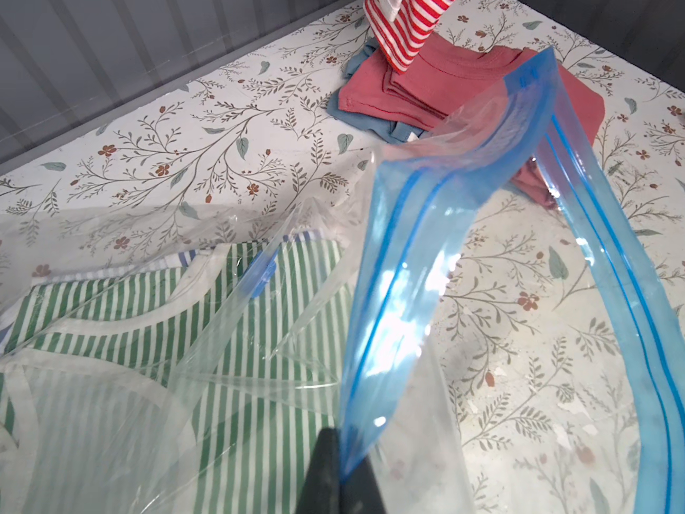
[INFO] sensor-to-pixel (349, 352) distance (meters): 0.09
[INFO] pixel (399, 67) depth estimate (meters): 0.39
[INFO] pixel (278, 472) to pixel (251, 21) straight line (meters): 0.53
